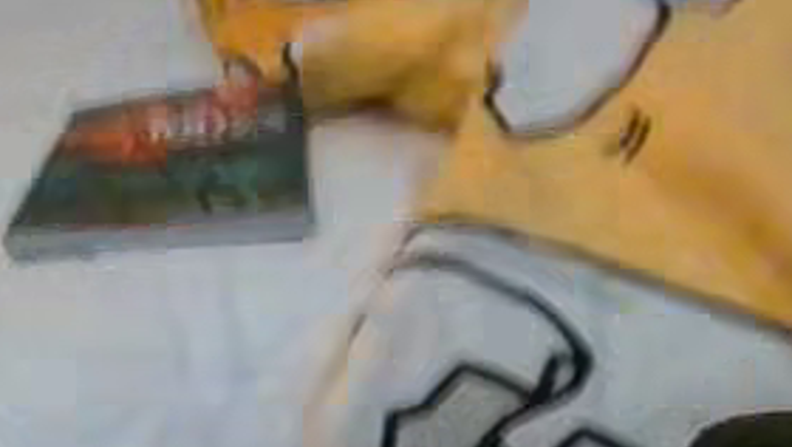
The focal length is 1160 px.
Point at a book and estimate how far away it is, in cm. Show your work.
Pixel: (168, 157)
Opposite edges: (37, 172), (305, 149)
Apparent span = √((305 - 37)² + (172 - 149)²) = 269 px
Physical span ≈ 14.0 cm
Depth = focal length × physical span / apparent span = 1160 × 14.0 / 269 = 60.4 cm
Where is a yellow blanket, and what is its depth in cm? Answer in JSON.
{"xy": [767, 275], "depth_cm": 43.1}
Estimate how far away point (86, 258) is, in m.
0.53
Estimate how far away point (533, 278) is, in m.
0.44
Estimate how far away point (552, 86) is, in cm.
52.2
